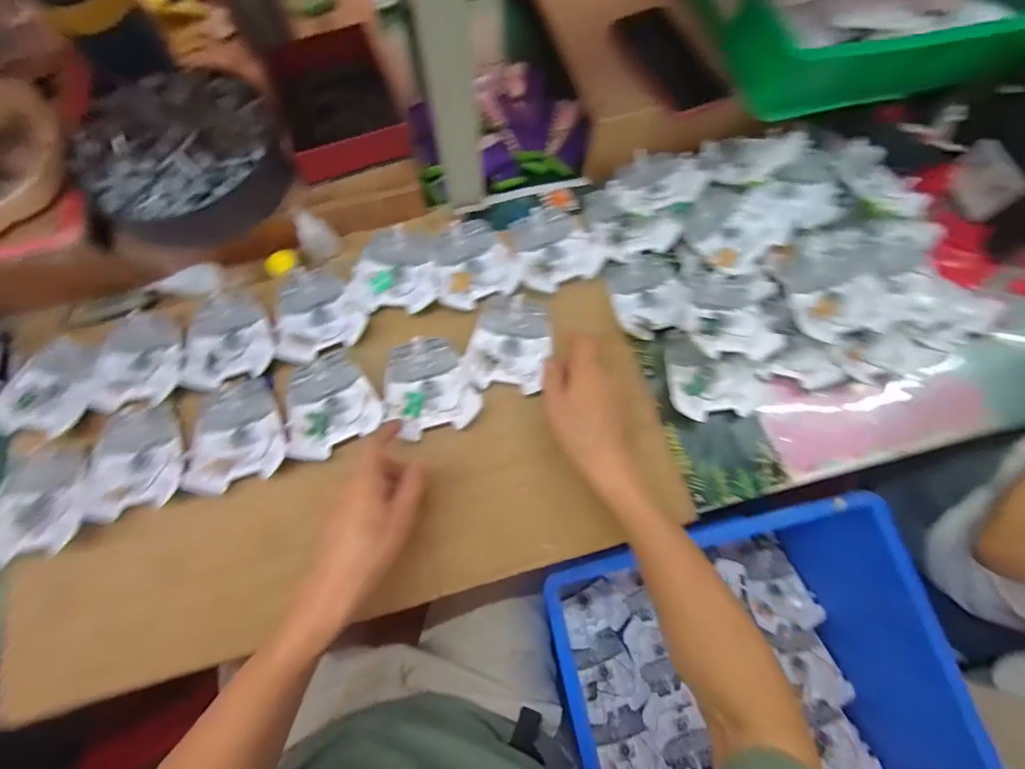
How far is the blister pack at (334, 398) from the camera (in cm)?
48.4
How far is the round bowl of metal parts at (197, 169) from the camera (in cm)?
50.9
